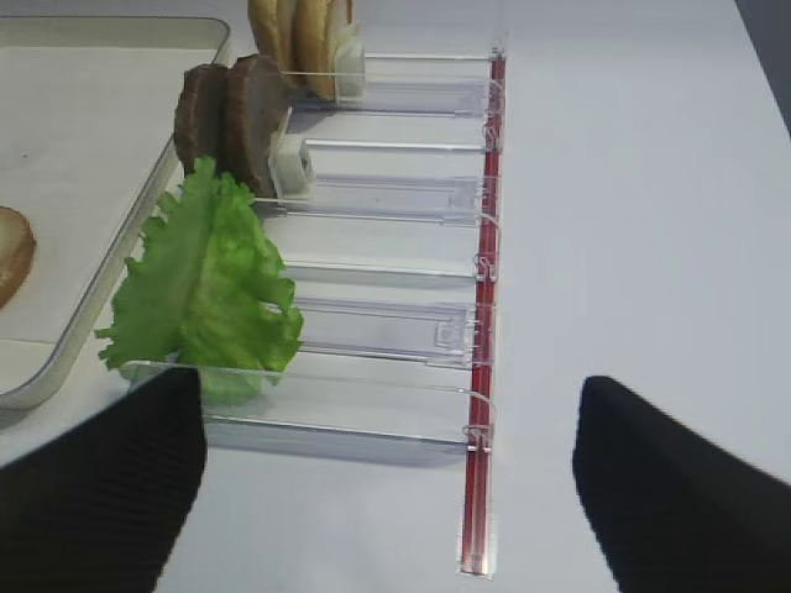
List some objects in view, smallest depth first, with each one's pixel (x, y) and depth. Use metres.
green lettuce leaf: [207, 288], 0.293 m
clear acrylic rack: [391, 250], 0.379 m
bread bun slice: [17, 241], 0.380 m
bread bun slice: [271, 21], 0.397 m
bread bun slice: [318, 24], 0.397 m
white tray: [88, 104], 0.491 m

